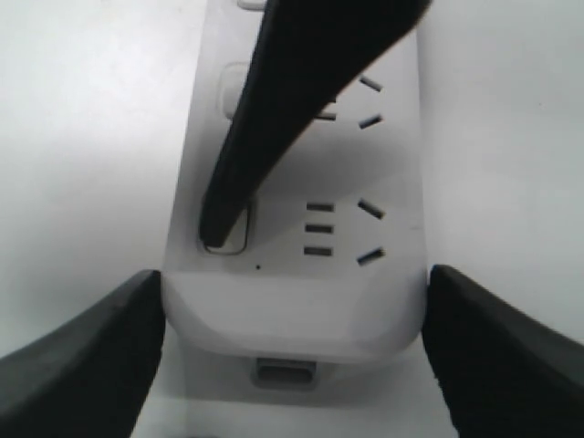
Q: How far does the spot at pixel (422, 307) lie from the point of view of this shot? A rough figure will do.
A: 11 cm
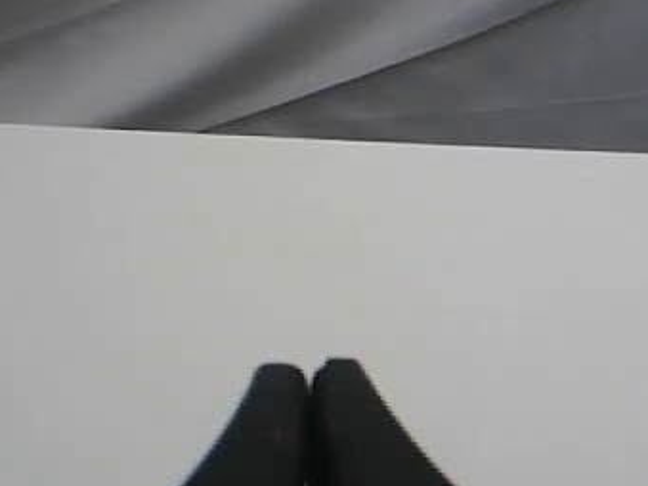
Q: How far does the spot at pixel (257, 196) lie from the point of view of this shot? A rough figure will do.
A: 64 cm
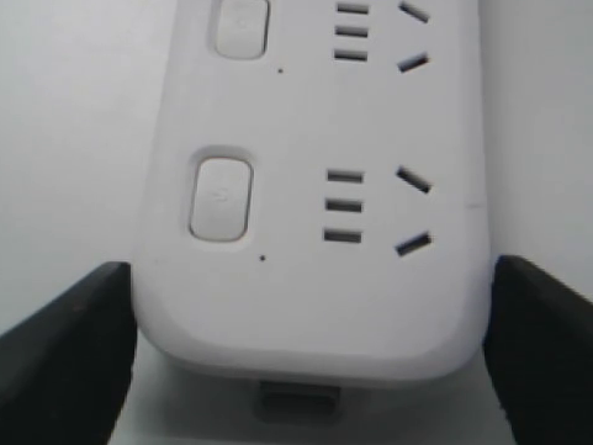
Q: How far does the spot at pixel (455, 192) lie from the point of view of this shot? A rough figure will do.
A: 11 cm
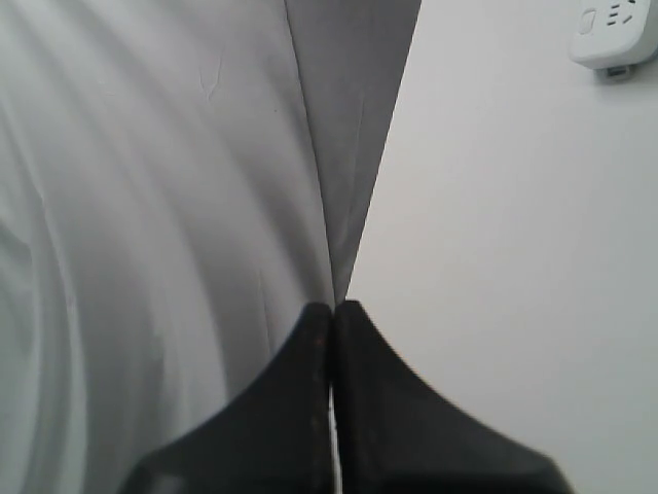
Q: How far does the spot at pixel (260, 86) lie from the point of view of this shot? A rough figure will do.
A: 124 cm
